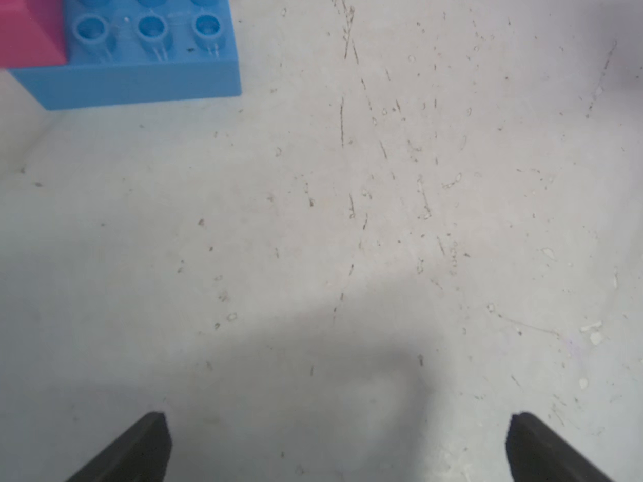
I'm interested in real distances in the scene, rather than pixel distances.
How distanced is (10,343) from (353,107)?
0.132m

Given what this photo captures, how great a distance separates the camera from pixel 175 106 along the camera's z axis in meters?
0.127

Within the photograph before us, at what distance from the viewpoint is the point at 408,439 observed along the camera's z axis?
11.4cm

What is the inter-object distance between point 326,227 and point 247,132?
44 millimetres

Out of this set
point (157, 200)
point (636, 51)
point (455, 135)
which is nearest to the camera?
point (157, 200)

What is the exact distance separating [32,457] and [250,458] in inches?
2.27

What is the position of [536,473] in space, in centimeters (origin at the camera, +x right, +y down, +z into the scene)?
(5.2, 5.2, 8.1)

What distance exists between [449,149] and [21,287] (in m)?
0.153

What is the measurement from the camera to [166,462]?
97mm

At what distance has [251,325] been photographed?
0.377 ft

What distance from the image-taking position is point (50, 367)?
104 millimetres

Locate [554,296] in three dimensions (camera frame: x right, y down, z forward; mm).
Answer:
(95, 21, 134)

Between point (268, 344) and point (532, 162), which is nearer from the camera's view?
point (268, 344)

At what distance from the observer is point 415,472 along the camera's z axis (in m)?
0.112

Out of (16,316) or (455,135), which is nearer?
(16,316)

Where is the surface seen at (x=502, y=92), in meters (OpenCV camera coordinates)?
(0.083, -0.064, 0.152)

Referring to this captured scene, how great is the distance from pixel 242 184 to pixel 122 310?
53mm

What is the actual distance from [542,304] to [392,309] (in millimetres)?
63

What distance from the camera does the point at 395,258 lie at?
0.417 feet

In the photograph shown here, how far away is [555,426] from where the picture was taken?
12.3cm

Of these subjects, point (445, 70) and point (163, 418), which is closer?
point (163, 418)

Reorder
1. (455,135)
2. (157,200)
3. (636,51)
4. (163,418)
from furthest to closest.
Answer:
1. (636,51)
2. (455,135)
3. (157,200)
4. (163,418)

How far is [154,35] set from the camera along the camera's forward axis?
0.362 ft
